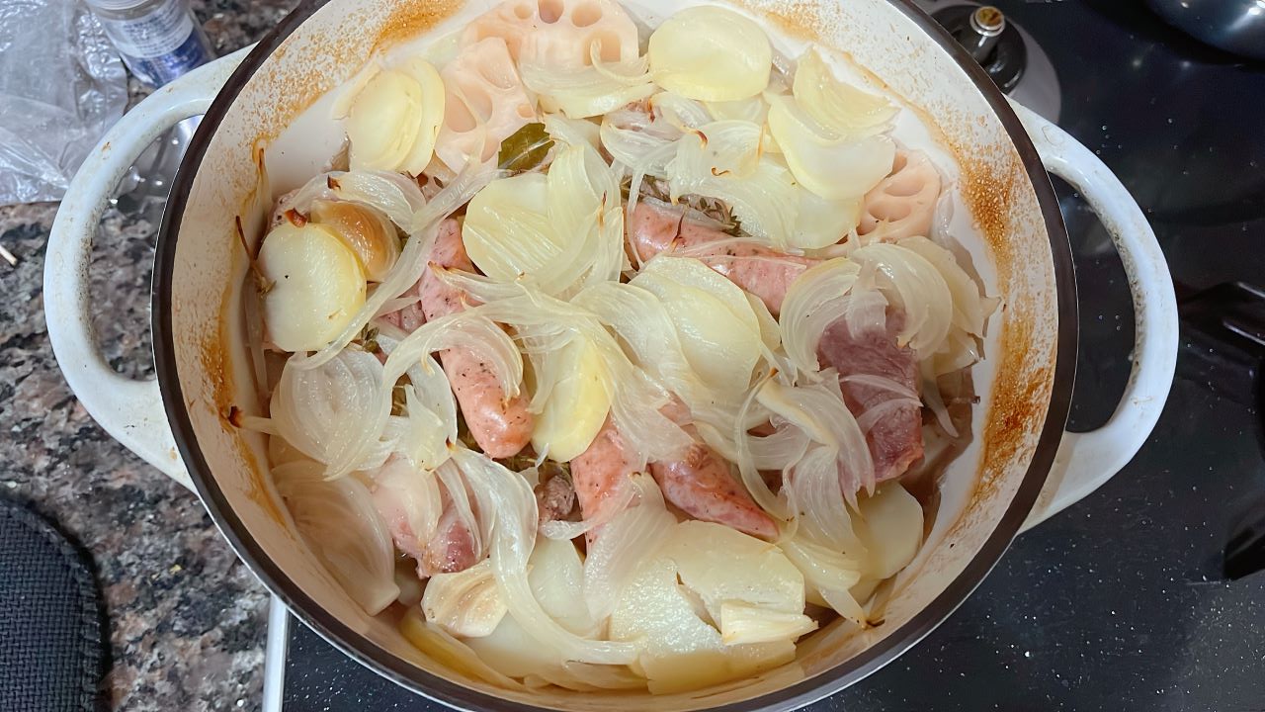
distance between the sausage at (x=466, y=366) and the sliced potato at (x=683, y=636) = 10.7 cm
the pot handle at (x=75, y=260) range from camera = 29.9 cm
